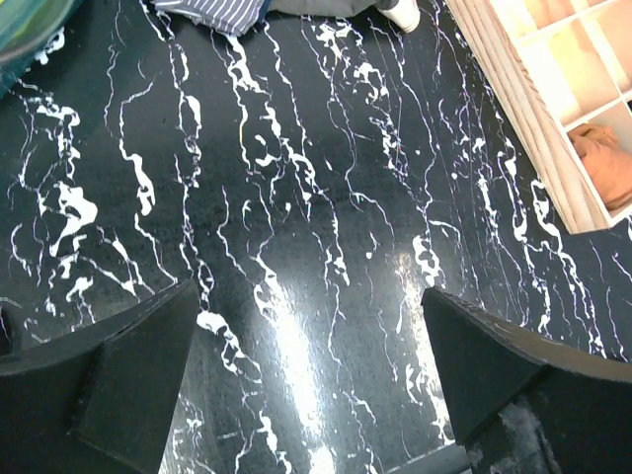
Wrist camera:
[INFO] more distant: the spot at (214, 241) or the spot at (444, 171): the spot at (444, 171)
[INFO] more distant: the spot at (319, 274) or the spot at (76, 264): the spot at (319, 274)
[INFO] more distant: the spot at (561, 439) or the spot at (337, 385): the spot at (337, 385)
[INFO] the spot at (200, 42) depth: 36 cm
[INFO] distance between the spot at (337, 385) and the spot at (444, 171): 25 cm
